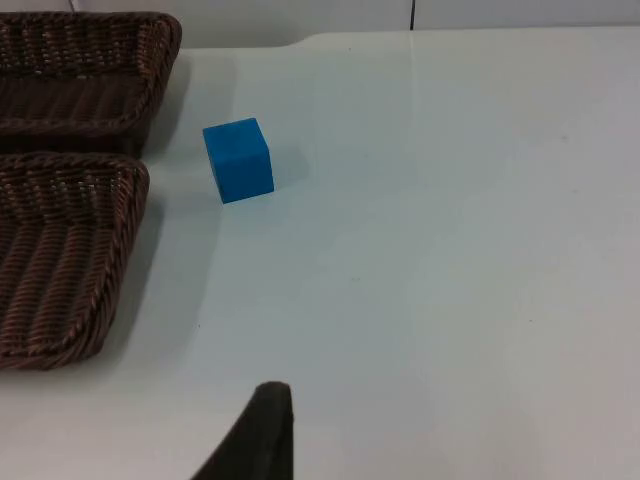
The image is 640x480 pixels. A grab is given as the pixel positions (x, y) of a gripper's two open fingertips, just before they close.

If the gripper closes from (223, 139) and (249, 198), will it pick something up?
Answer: Yes

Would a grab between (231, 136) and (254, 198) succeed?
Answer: Yes

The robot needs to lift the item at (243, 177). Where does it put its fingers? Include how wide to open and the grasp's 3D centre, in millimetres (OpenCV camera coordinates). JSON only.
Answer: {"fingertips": [[201, 175], [277, 157]], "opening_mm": 71, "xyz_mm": [-71, -82, 552]}

